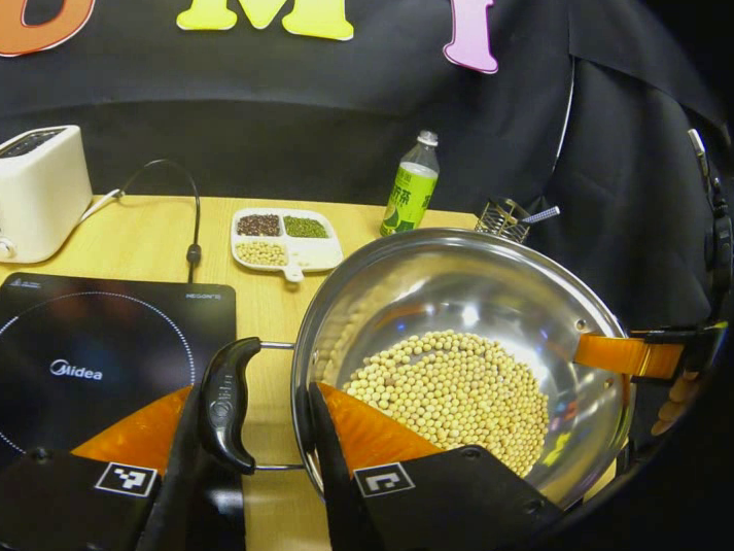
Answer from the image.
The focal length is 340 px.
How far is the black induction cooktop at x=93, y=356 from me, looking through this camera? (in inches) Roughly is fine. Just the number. 7
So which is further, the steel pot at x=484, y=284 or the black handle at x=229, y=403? steel pot
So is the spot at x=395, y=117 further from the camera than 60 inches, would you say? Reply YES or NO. NO.
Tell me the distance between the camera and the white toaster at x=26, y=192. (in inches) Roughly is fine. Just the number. 8
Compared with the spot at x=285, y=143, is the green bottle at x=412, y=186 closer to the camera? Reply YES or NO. YES.
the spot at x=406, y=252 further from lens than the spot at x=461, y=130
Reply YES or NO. NO.
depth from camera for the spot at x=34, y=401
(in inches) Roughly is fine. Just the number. 5
